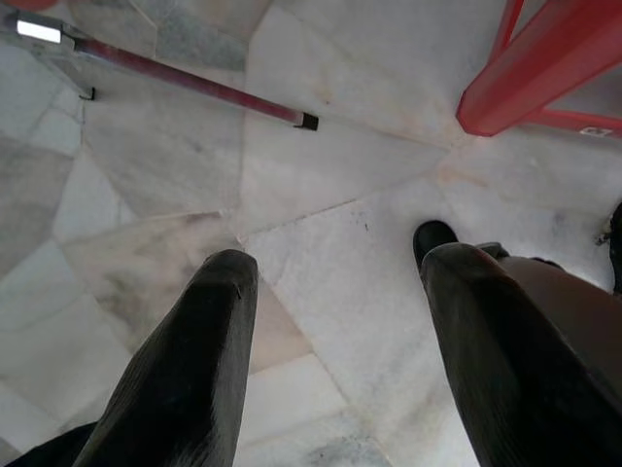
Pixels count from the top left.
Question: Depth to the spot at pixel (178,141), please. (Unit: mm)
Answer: 665mm.

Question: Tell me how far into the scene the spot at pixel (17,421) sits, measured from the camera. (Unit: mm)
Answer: 827mm.

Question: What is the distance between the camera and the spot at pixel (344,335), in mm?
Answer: 655mm.

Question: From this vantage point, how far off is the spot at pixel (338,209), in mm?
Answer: 640mm.

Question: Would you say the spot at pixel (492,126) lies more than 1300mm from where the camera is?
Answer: No.

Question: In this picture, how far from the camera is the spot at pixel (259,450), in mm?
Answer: 702mm.

